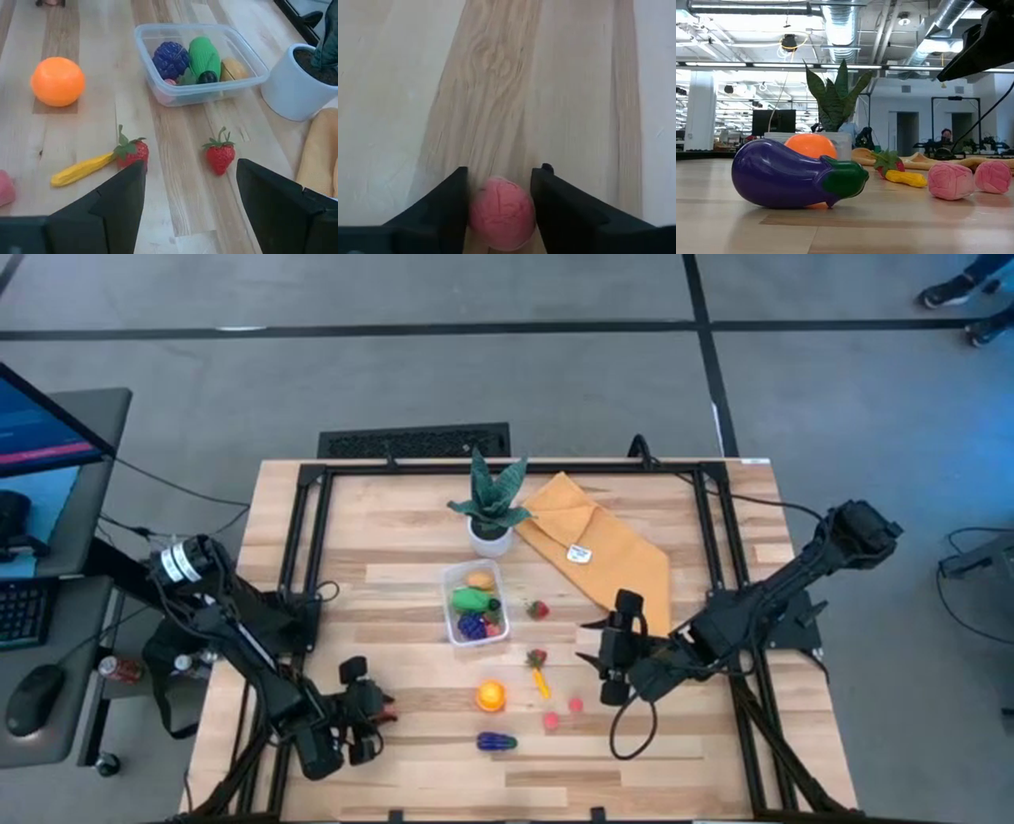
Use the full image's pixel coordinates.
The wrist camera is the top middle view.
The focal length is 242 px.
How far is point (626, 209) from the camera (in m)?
0.108
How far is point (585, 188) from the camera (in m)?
0.111
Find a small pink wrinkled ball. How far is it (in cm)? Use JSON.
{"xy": [502, 212], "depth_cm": 8.9}
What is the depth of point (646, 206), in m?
0.109
